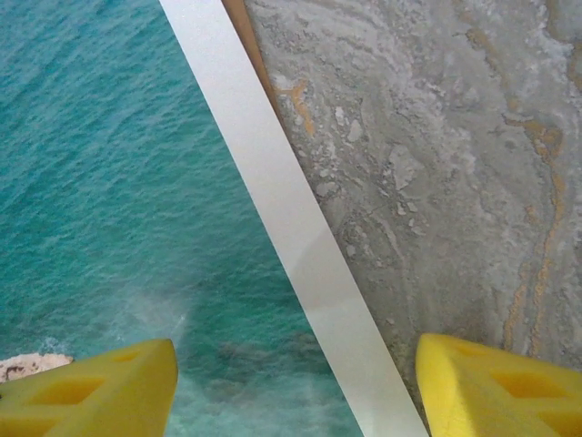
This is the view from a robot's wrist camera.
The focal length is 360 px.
How far into the scene is the spot at pixel (213, 333), counting from the camera? Reply in plain English.

Along the camera's viewing axis, the spot at pixel (213, 333) is 103 millimeters out.

Camera distance of the marbled desk at pixel (436, 182)? Reply in plain English.

The z-distance from the camera to the marbled desk at pixel (436, 182) is 92 millimeters.

I'm wondering how far the spot at pixel (77, 329) is from the marbled desk at pixel (436, 182). Reply in plain English.

The vector from the marbled desk at pixel (436, 182) to the spot at pixel (77, 329) has a length of 116 millimeters.

